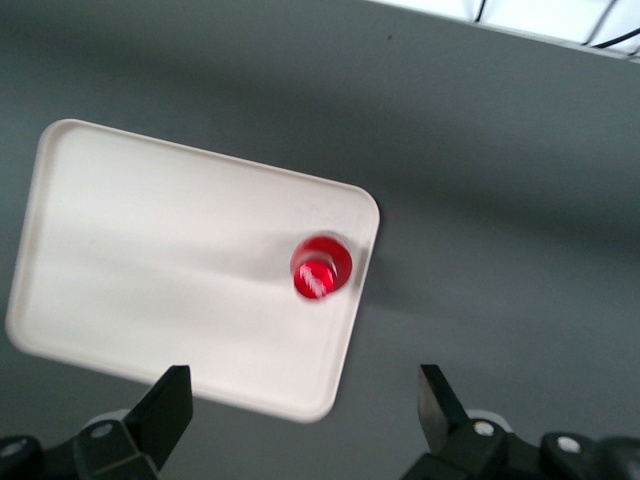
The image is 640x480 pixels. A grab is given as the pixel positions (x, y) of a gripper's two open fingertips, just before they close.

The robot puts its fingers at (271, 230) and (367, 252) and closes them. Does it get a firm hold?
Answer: No

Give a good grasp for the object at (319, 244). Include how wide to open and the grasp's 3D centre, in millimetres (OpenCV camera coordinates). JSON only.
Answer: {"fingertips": [[283, 259], [349, 271]], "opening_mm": 54, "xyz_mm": [-6, 20, 311]}

